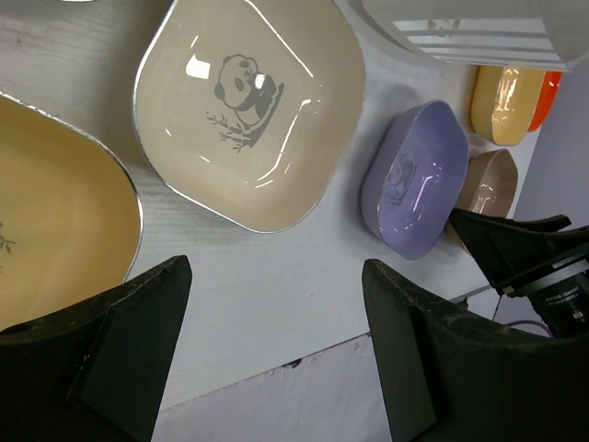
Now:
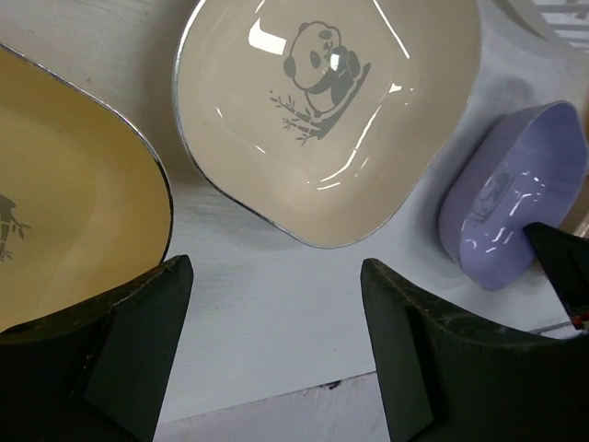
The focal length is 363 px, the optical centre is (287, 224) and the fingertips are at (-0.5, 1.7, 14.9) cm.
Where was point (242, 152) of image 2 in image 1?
[190, 163]
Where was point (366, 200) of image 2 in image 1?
[295, 191]
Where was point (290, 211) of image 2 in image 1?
[235, 207]
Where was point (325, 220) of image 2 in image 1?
[264, 212]
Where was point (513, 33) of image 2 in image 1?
[393, 51]
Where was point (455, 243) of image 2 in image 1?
[376, 223]
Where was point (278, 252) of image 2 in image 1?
[230, 245]
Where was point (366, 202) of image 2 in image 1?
[296, 193]
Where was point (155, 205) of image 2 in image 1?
[127, 213]
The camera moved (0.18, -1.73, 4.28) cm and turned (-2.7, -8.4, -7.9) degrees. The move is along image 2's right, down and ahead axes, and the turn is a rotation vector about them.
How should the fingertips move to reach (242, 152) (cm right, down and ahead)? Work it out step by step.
Same point in image 1: (190, 163)
Lens distortion: small
Corrected for the turn = (190, 163) rotated by (2.7, 8.4, 7.9) degrees = (255, 138)
Parallax in y = 138 − 152 = -14 px
Pixels from centre = 138 − 224 = -86 px
Depth = (focal length × move down − pixels from centre × move ahead) / parallax = (363 × (-1.73) − (-86) × 4.28) / (-14) = (-627.99 − (-368.08)) / (-14) = -259.91 / (-14) = 18.6 cm
Right of the camera = (x − centre x) × depth / focal length = (242 − 287) × 18.6 / 363 = -2.3 cm
Down from the camera = (y − centre y) × depth / focal length = (152 − 224) × 18.6 / 363 = -3.7 cm
From the fingertips = (right, down, depth) − fingertips = (-2.3, -3.7, 18.6) − (-0.5, 1.7, 14.9) = (-1.8, -5.4, 3.7) cm
If I closed now, would that point be between the fingertips? no
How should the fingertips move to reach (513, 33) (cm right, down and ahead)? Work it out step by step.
Same point in image 1: (393, 51)
Lens distortion: small, but the point shifts too little to triangulate reliably
Estimated depth ≈ 24.8 cm
Right of the camera ≈ 15.7 cm
Down from the camera ≈ -13.3 cm
From the fingertips = (right, down, depth) − fingertips = (15.7, -13.3, 24.8) − (-0.5, 1.7, 14.9) = (16.2, -15.0, 9.9) cm
If I closed now, would that point be between the fingertips? no
